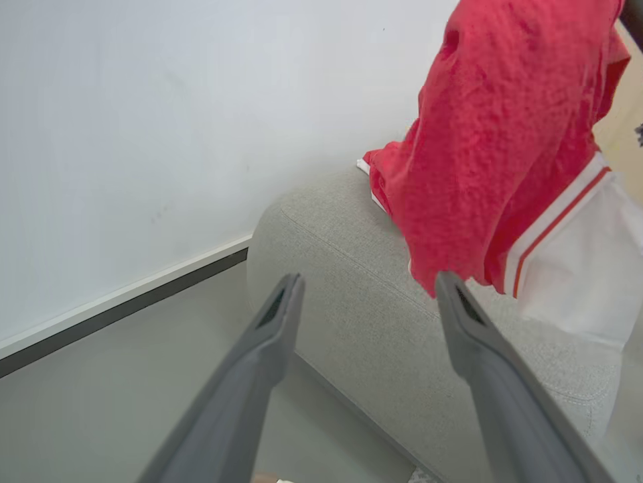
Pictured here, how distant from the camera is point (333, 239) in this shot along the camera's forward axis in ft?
1.520

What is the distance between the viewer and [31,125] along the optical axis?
46.2 centimetres

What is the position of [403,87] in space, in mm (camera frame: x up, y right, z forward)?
(489, 262, 1026)

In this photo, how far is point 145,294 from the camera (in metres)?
0.720

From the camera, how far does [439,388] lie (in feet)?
1.202

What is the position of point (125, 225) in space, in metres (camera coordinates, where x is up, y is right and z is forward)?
(0.028, -0.346, 0.621)

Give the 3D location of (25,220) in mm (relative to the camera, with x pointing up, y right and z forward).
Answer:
(30, -427, 508)

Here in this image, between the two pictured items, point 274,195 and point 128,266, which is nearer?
point 128,266

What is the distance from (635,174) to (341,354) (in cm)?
152.4

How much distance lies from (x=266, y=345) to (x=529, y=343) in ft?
1.220

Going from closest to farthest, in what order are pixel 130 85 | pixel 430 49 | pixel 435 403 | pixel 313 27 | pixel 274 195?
1. pixel 435 403
2. pixel 130 85
3. pixel 313 27
4. pixel 274 195
5. pixel 430 49

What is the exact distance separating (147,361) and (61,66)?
0.487 meters

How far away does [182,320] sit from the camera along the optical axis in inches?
28.40

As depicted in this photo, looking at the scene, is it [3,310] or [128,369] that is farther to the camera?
[128,369]

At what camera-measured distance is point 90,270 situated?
614 mm

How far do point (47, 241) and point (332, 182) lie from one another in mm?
455

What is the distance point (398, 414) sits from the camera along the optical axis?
0.429 metres

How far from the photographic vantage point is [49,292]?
58.2 cm

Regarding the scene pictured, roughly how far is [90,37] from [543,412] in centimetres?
61.2

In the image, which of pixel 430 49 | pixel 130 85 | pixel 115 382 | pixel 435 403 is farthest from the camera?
pixel 430 49

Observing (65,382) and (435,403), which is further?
(65,382)

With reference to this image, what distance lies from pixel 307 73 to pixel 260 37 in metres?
0.139

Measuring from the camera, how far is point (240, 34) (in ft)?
1.964
